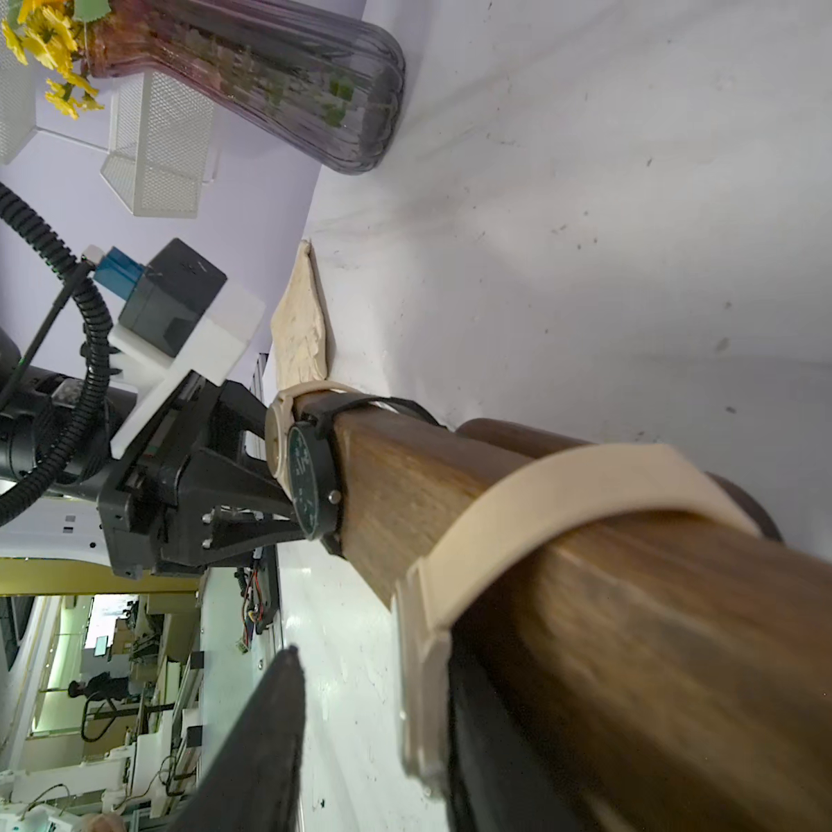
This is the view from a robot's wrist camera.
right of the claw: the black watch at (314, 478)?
No.
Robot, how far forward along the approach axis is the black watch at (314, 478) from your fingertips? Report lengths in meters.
Approximately 0.064 meters.
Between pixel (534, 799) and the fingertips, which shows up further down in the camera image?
Pixel (534, 799).
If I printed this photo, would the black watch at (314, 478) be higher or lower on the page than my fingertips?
Higher.
